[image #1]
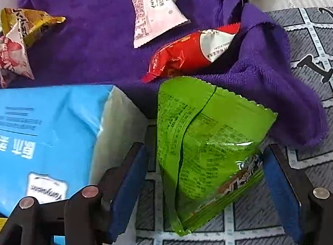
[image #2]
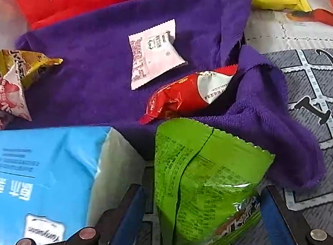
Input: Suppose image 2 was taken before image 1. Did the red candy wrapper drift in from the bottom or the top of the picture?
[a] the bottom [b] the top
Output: [a] the bottom
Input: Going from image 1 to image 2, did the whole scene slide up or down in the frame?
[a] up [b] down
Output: [b] down
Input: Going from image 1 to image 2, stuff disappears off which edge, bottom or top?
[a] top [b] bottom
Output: [b] bottom
